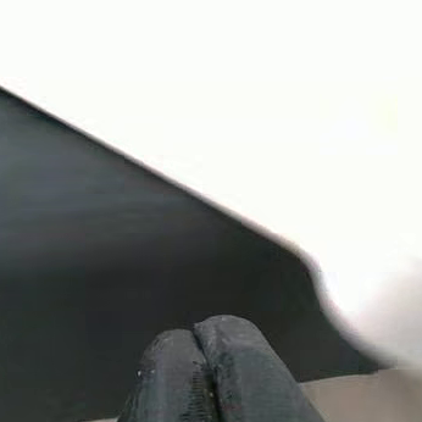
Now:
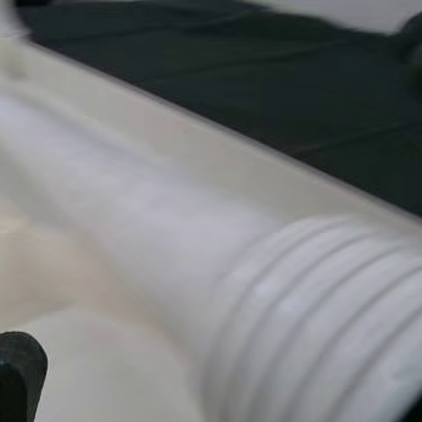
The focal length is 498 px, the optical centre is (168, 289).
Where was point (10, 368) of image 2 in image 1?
on the gripper
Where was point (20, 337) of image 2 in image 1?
on the gripper
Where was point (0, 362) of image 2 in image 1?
on the gripper
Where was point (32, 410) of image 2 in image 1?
on the gripper
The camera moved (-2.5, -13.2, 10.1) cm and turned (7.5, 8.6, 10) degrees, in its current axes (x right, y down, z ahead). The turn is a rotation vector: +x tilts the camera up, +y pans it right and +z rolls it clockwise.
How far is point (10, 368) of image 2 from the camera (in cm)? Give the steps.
In image 1: it moves with the camera, so can't triangulate
Depth by eye ≈ 8.2 cm
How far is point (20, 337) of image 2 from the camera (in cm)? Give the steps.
In image 1: it moves with the camera, so can't triangulate
Depth by eye ≈ 9.6 cm
